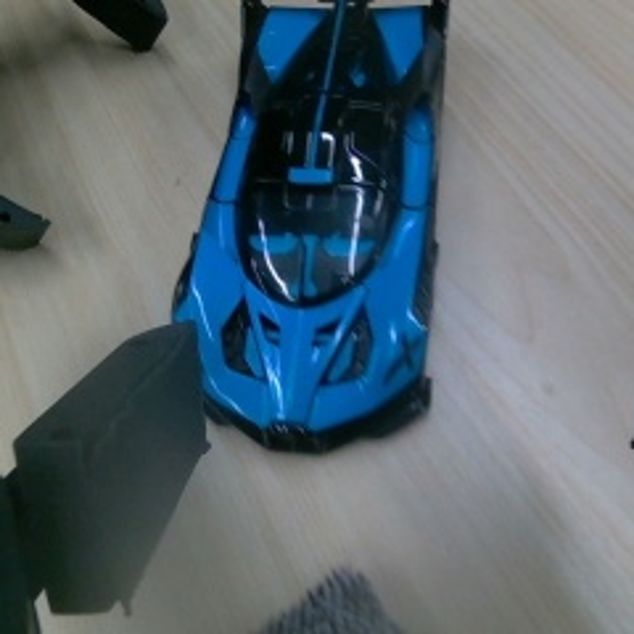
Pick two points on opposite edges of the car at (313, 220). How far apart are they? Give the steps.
Real size ≈ 6.4 cm
Edges: (201, 214), (431, 227)
Size in pixels = √((431 - 201)² + (227 - 214)²) = 230 px
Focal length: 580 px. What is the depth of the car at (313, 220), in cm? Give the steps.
Distance from the camera = focal length × real size / size in pixels = 580 × 6.4 / 230 = 16.1 cm
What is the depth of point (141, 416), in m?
0.07
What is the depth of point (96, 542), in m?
0.06
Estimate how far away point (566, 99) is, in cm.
20.0
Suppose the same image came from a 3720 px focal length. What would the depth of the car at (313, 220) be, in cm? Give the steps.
Distance from the camera = focal length × real size / size in pixels = 3720 × 6.4 / 230 = 103.5 cm
